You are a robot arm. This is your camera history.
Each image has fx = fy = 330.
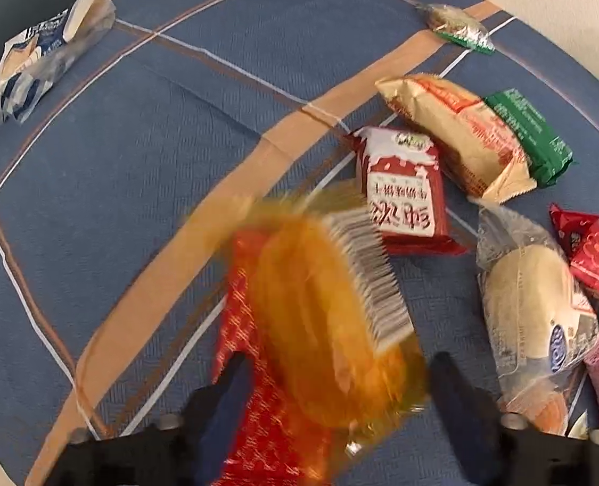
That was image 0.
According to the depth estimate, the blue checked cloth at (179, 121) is 19 centimeters from the camera.
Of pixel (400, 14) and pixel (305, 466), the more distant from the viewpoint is pixel (400, 14).
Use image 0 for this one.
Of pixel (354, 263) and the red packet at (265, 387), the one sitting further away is the red packet at (265, 387).
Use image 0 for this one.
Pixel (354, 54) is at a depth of 22 centimeters.
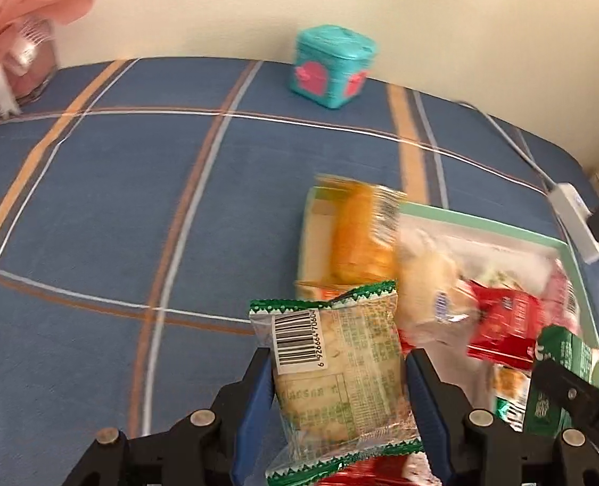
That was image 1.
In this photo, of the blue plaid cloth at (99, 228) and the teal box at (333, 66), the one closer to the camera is the blue plaid cloth.
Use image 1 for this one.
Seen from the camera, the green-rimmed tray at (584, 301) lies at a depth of 24 centimeters.
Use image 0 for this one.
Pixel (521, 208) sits 17 centimeters from the camera.
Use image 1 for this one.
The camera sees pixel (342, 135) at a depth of 34 centimeters.
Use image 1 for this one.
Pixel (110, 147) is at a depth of 30 centimeters.
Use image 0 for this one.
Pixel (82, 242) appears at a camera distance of 16 centimeters.
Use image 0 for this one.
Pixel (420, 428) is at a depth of 13 centimeters.
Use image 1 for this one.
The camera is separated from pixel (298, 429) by 10 centimeters.
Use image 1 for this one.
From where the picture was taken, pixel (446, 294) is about 19 centimeters away.
